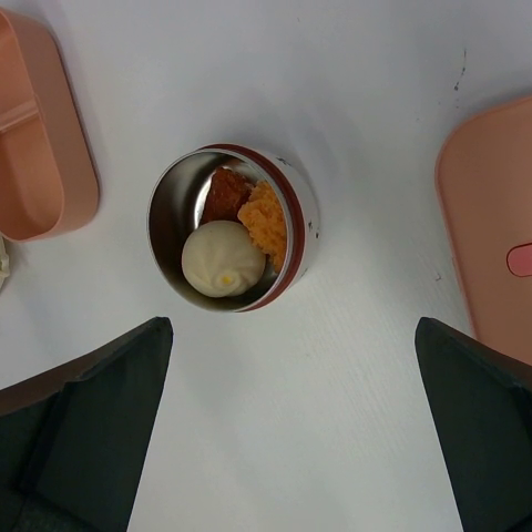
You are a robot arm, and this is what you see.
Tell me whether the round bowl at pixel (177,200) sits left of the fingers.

yes

